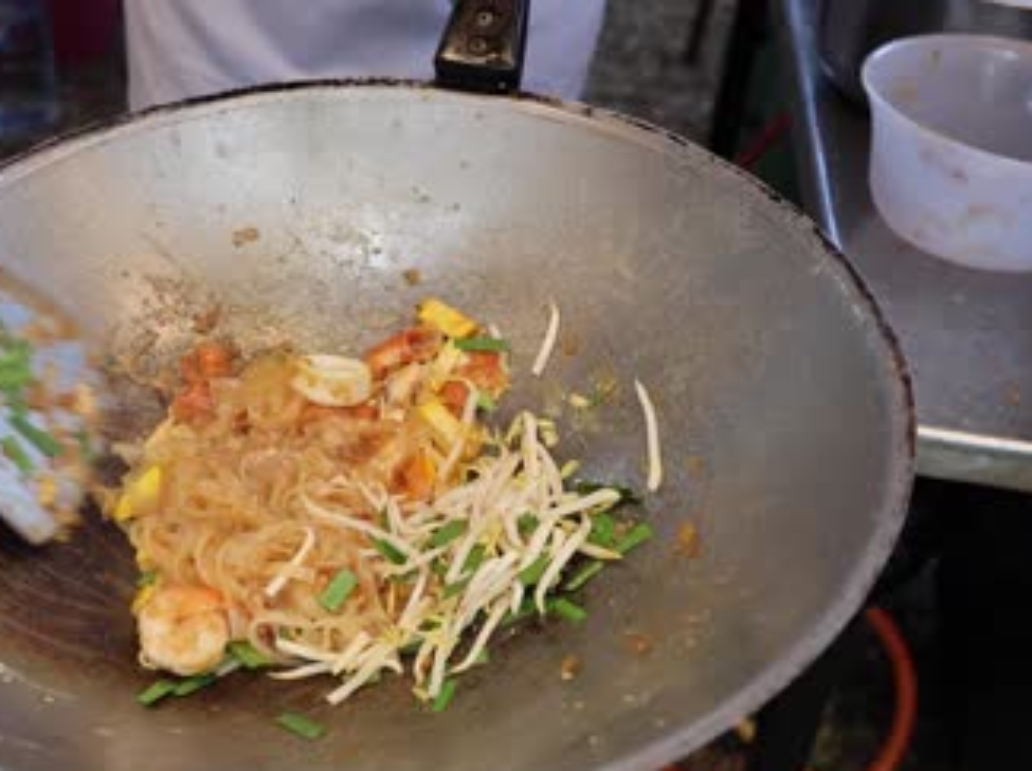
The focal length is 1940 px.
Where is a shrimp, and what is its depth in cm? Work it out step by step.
Location: (182, 629)
Edges: (163, 585), (201, 671)
Size in the image = √((201 − 163)² + (671 − 585)²) = 94 px
Physical size ≈ 3.6 cm
Depth = focal length × physical size ÷ size in the image = 1940 × 3.6 ÷ 94 = 74.3 cm
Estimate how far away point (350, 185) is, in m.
0.861
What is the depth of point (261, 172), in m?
0.859
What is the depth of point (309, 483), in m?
0.813
